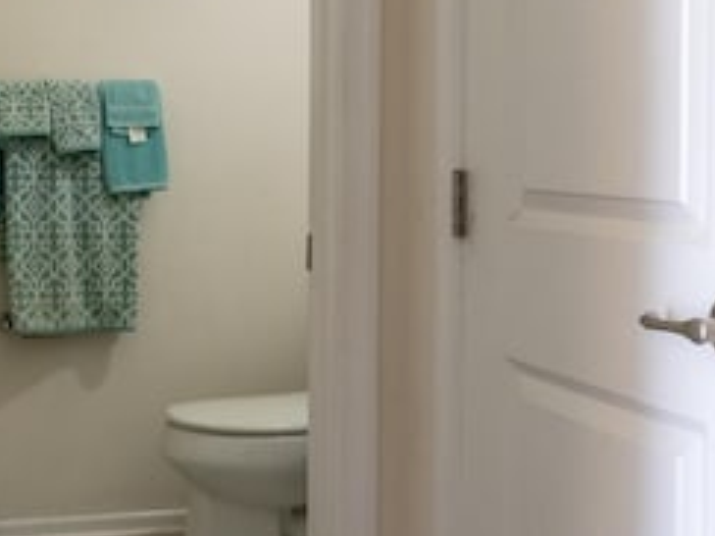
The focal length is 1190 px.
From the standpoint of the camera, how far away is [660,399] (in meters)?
1.40

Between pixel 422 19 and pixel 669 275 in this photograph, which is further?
pixel 422 19

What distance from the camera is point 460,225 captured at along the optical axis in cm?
174

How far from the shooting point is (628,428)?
145cm

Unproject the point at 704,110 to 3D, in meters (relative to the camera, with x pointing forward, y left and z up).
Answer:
(1.31, -0.35, 0.17)

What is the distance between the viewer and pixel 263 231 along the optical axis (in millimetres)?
3423

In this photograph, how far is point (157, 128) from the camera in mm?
3187

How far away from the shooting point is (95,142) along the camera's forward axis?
3.09 metres

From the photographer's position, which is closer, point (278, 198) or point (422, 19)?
point (422, 19)

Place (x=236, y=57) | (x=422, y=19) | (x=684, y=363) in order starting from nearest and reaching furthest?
(x=684, y=363), (x=422, y=19), (x=236, y=57)

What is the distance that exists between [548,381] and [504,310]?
12 centimetres

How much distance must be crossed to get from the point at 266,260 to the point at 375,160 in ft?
5.29

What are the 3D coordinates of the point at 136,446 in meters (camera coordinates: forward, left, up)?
(3.34, 0.62, -0.50)

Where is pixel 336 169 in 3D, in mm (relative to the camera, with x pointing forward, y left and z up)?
(1858, 34, 153)

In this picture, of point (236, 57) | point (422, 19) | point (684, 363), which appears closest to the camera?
point (684, 363)

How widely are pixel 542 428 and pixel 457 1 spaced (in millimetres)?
590

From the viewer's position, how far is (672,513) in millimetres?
1395

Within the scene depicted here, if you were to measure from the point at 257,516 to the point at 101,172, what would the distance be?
981 mm

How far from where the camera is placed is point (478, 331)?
171 cm

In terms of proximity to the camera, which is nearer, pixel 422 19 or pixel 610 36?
pixel 610 36

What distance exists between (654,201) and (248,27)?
214 centimetres

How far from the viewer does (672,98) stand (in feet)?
4.44

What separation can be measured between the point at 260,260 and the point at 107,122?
24.3 inches
